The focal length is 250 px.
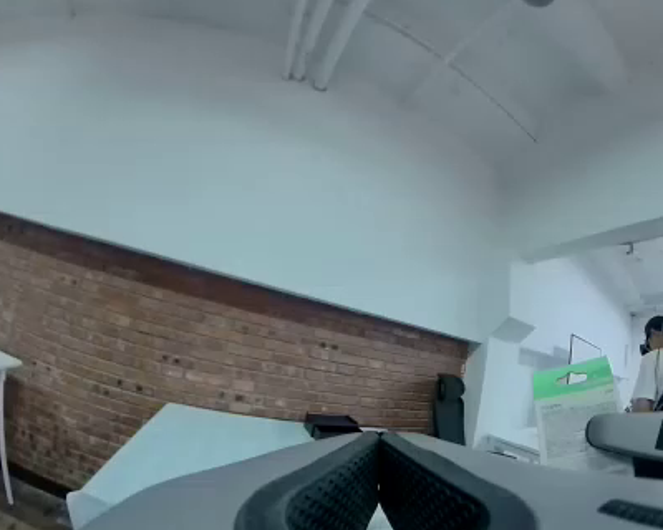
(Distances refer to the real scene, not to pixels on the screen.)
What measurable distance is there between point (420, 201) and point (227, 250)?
1203mm

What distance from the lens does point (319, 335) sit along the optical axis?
52.13 inches

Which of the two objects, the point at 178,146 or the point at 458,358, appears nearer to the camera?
the point at 178,146

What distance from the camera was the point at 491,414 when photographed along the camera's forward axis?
4.335ft

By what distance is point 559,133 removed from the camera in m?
1.443

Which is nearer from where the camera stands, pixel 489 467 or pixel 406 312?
pixel 489 467

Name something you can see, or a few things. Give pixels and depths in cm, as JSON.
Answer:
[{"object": "brick wall", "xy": [174, 333], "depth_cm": 111.0}]

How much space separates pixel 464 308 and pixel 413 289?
1.490 ft

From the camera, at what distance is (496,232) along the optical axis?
5.912ft

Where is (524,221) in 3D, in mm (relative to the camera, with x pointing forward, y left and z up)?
(1573, -1436, 391)

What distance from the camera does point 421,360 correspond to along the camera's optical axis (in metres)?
1.479

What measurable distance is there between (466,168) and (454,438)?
2.053 meters

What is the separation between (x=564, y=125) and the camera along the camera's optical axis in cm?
141.0

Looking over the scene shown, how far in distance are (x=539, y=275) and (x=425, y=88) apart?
1.849 m

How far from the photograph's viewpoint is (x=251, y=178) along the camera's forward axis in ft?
4.176

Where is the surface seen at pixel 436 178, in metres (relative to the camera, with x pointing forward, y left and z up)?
(1.712, -0.743, 0.659)

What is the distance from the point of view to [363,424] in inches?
49.28

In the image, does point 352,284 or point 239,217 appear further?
point 352,284
